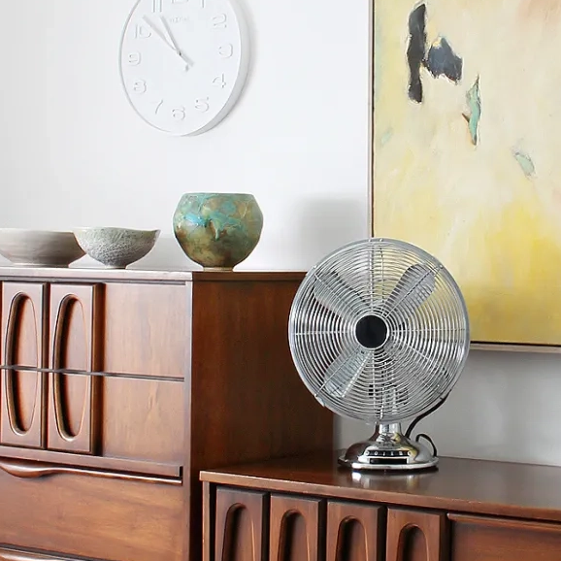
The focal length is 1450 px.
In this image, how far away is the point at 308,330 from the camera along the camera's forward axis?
294cm

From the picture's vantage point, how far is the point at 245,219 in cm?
321

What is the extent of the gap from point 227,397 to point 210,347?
0.38 ft

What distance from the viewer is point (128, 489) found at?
10.2 feet

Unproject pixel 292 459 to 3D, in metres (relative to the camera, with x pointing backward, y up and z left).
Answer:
(-3.10, -0.38, -0.03)

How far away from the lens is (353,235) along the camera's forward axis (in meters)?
3.28

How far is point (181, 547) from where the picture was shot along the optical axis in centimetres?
299

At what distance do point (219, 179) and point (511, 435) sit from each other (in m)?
0.98

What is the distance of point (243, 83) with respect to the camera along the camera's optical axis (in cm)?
349

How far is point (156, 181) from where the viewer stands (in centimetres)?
366

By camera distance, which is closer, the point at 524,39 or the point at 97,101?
the point at 524,39

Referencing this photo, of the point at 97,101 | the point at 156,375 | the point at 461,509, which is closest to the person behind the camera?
the point at 461,509

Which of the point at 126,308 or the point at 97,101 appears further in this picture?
the point at 97,101

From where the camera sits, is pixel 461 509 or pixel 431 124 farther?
pixel 431 124

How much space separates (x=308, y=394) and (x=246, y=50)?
84 centimetres

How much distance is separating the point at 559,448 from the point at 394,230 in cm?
60

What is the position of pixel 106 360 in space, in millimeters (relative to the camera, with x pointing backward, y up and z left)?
(-3160, -174, 372)

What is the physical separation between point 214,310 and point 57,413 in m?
0.47

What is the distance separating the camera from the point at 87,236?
11.1ft

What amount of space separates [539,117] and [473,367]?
56cm

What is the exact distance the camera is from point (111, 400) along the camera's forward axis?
314 centimetres

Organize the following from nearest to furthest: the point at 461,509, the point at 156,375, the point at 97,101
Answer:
the point at 461,509 → the point at 156,375 → the point at 97,101

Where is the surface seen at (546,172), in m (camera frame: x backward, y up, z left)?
(-2.94, 0.22, -0.54)
